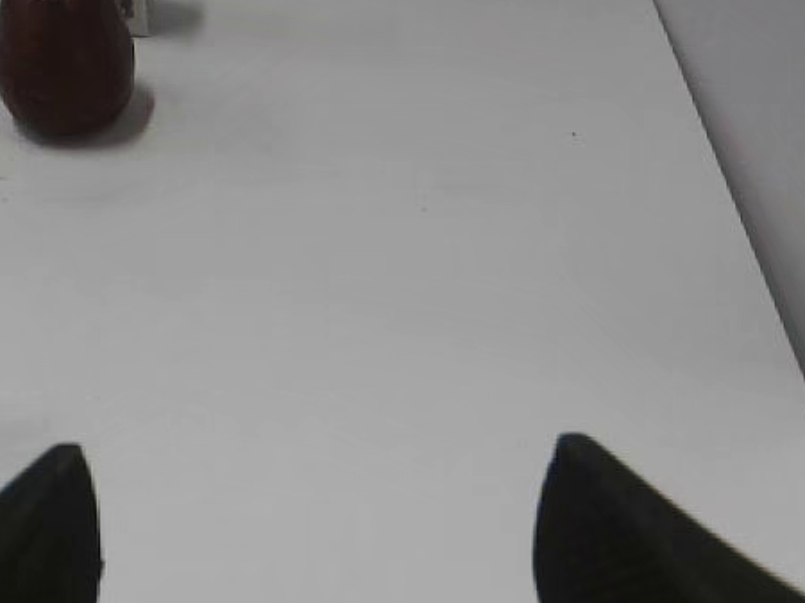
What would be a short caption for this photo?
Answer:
Gripper over a mostly empty white surface
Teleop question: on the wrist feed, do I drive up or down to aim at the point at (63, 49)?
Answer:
up
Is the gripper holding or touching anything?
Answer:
No, there is nothing between its open fingers and it doesn't appear to be touching any object.
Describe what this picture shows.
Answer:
Two dark gripper fingers reach in from the bottom over a plain whitish surface, with a rounded dark reddish-brown object and part of a small pale item at the top left.
